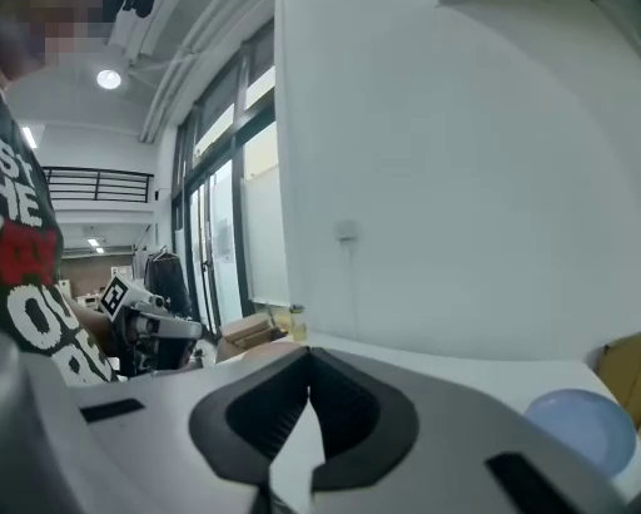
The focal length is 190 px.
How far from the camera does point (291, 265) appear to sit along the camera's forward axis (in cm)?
100.2

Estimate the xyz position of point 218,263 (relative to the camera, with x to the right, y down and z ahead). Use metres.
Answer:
(-1.236, 0.088, 2.117)

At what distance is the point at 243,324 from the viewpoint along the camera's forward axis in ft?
3.36

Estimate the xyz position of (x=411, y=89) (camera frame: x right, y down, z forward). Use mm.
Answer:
(391, -704, 597)

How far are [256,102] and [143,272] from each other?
169.01 inches

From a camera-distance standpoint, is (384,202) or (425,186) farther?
(384,202)

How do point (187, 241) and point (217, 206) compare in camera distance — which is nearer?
point (217, 206)

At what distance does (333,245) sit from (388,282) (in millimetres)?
300

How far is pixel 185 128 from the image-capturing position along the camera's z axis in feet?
9.75

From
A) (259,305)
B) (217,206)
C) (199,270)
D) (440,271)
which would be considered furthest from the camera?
(199,270)

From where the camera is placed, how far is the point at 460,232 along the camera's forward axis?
22.64 inches

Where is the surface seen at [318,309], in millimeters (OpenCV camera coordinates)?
(-9, 264, 941)

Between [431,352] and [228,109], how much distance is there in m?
3.19

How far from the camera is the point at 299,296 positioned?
3.231 feet

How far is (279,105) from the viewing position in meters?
1.00

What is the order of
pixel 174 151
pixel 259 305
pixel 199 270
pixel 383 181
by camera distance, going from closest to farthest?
pixel 383 181, pixel 259 305, pixel 199 270, pixel 174 151

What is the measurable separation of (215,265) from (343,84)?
2228 millimetres

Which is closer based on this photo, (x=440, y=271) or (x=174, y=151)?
(x=440, y=271)

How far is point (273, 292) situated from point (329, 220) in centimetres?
100.3

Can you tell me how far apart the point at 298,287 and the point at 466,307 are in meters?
0.76

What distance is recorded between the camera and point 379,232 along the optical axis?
2.446 feet

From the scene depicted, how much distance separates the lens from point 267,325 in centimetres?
102.1

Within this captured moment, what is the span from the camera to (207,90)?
2481mm
